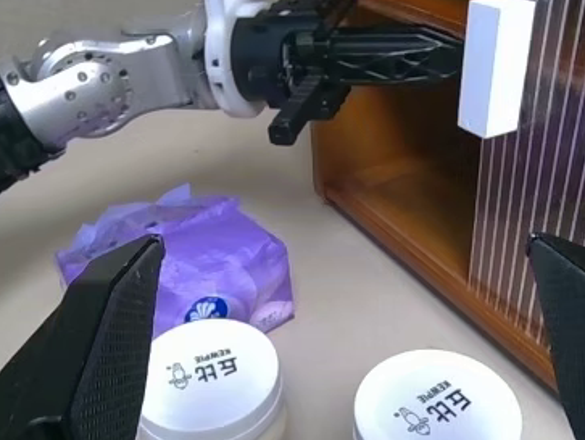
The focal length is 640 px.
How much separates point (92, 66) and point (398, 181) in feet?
0.665

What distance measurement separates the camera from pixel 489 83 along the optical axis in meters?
0.233

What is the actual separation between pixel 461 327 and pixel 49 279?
24.3 centimetres

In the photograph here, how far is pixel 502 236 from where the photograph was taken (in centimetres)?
28.1

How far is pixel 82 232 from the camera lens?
0.312 m

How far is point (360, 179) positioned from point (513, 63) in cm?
19.0

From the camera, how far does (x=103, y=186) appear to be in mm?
467

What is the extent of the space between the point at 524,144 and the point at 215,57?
15.1cm

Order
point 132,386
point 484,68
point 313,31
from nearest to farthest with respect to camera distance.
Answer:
point 132,386, point 484,68, point 313,31

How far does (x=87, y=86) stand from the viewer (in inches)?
12.38

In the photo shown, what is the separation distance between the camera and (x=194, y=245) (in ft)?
1.013

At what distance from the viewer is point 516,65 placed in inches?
9.09

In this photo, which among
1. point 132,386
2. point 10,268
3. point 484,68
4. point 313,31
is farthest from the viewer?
point 10,268

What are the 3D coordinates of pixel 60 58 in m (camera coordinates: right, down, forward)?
(-0.114, -0.080, 0.312)

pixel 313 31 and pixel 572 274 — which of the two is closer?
pixel 572 274

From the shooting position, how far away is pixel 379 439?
182mm

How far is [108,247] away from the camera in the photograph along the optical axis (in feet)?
1.038

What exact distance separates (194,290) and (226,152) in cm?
22.4

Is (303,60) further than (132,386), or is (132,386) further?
(303,60)

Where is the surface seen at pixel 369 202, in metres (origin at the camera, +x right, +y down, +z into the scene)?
(0.047, -0.011, 0.389)

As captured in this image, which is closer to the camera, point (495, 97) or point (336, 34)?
point (495, 97)

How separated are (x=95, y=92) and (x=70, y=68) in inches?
0.65

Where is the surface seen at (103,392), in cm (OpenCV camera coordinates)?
(-2.3, 2.1, 7.8)
